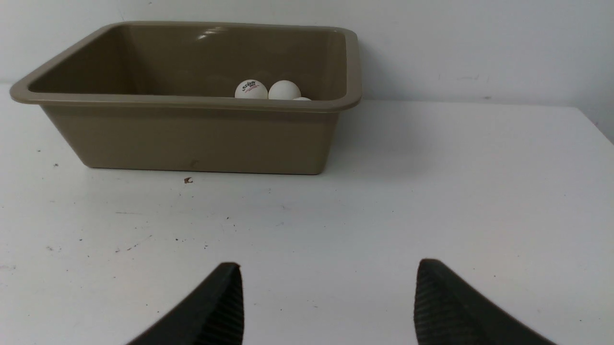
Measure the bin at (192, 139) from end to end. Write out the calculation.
Actual size ~ 29.7 cm
Edge pixels: (10, 90), (359, 102)
Size in the image = sqrt((359 - 10)**2 + (102 - 90)**2) = 349 px
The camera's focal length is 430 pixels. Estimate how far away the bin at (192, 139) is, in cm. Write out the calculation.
Depth = focal length * actual size / size in the image = 430 * 29.7 / 349 = 36.6 cm
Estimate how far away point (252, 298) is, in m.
0.305
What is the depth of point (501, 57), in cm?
54.6
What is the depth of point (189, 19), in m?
0.547
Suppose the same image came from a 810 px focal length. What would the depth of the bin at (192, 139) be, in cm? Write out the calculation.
Depth = focal length * actual size / size in the image = 810 * 29.7 / 349 = 68.9 cm
